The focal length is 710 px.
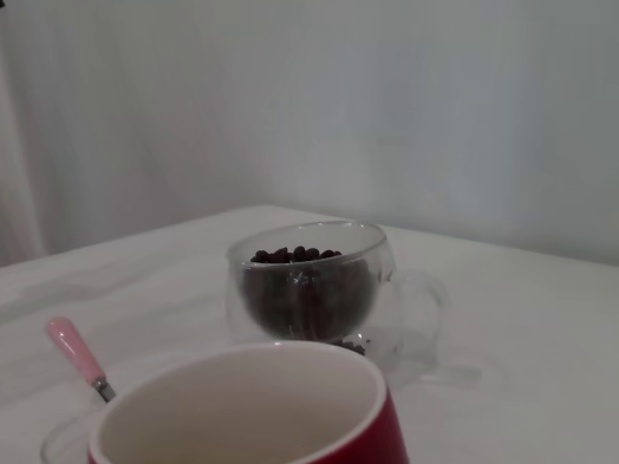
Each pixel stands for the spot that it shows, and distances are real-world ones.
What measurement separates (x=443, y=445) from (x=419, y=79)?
13.74 inches

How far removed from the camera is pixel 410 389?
38.2 centimetres

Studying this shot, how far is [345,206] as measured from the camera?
70.5 centimetres

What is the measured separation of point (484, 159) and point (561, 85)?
3.53 inches

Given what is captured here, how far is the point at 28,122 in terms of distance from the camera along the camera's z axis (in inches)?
45.83

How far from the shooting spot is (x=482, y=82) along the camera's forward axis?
552 millimetres

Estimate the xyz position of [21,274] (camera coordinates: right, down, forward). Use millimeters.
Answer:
(-254, 38, 651)

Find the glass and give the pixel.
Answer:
[308,291]

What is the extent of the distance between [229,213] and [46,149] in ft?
1.648

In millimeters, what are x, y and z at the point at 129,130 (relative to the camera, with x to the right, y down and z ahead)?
(-234, -133, 948)

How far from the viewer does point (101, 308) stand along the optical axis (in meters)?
0.540

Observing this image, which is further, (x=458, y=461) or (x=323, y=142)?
(x=323, y=142)

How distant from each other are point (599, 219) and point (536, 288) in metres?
0.083

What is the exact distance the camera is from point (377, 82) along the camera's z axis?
627 mm

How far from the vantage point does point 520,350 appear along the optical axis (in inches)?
16.02

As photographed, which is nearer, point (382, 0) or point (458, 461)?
point (458, 461)

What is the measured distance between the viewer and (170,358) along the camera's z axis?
442 millimetres
